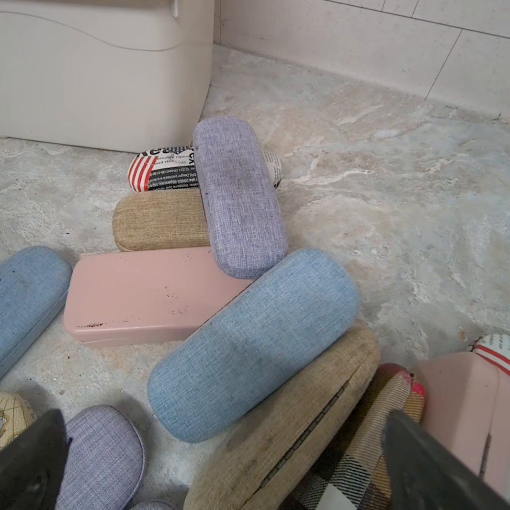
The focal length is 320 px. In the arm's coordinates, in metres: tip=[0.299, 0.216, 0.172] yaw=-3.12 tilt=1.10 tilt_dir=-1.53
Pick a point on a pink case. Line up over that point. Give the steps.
Pink case: pixel (142, 295)
Spot straight below the gripper: (226, 461)
Gap right in the image ≈ -0.068 m
Gap up in the image ≈ 0.106 m
Image right, in the arm's axes = (cos(yaw), sin(yaw)) = (cos(-3.12), sin(-3.12)) = (-1.000, -0.022)
Image up, in the arm's axes = (-sin(yaw), cos(yaw)) = (0.022, -1.000)
Move = gap right × image right + gap up × image up = -0.068 × (-1.000, -0.022) + 0.106 × (0.022, -1.000) = (0.070, -0.105) m
Goal = tip + move = (0.299, 0.216) + (0.070, -0.105) = (0.369, 0.111) m
Length of the move = √(0.070² + (-0.105)²) = 0.126 m
Lined up before the move (within 0.02 m)? 0.126 ≥ 0.02, so no
